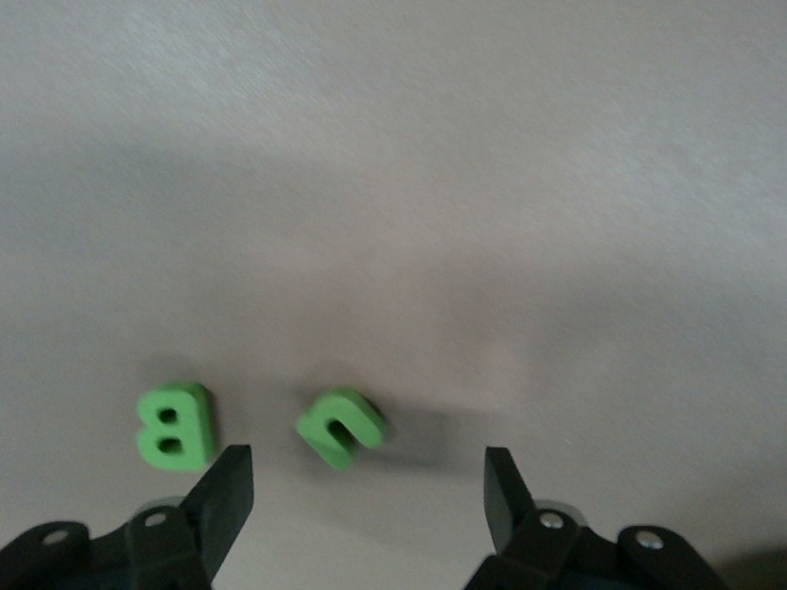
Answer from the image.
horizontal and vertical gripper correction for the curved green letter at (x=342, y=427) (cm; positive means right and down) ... [-0.9, -1.6]
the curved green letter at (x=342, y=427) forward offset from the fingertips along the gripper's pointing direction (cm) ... 0.9
